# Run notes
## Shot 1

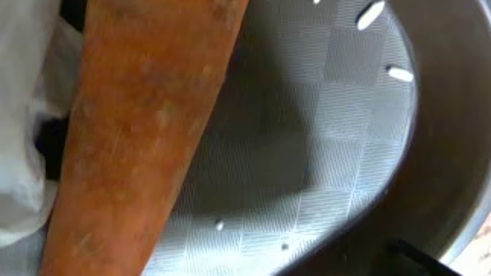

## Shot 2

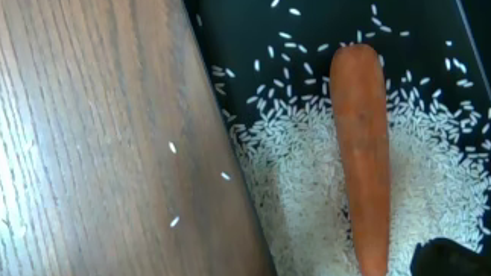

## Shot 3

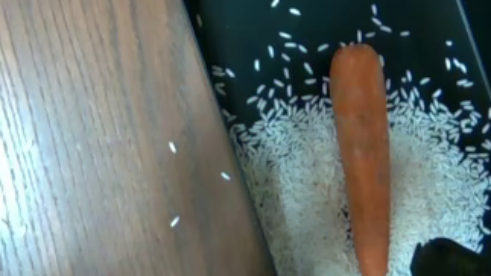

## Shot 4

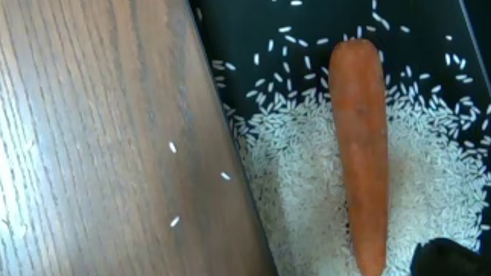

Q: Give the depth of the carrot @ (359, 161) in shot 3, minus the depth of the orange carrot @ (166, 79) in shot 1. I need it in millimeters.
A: 191
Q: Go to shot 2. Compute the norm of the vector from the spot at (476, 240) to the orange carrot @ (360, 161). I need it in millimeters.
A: 101
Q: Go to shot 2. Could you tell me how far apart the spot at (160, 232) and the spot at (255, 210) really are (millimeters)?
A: 54
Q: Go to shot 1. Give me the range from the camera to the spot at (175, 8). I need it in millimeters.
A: 77
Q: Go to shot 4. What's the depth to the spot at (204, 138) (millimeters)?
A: 276
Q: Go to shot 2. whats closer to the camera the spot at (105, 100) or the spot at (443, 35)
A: spot at (105, 100)
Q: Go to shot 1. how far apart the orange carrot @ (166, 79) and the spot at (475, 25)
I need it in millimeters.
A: 63
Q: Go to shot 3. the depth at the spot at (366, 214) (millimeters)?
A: 277
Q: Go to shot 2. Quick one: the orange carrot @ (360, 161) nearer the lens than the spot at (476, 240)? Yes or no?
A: yes
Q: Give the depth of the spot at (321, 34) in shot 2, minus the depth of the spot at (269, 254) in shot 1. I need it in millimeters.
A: 166
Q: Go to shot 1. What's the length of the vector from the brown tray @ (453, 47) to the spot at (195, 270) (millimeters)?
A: 77
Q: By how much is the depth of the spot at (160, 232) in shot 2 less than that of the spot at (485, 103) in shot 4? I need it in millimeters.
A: 49
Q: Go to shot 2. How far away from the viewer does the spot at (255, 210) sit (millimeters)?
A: 276
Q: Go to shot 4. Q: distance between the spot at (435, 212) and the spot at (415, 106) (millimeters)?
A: 64
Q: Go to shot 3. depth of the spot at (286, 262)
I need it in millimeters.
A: 287
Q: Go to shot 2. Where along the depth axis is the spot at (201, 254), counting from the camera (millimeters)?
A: 278
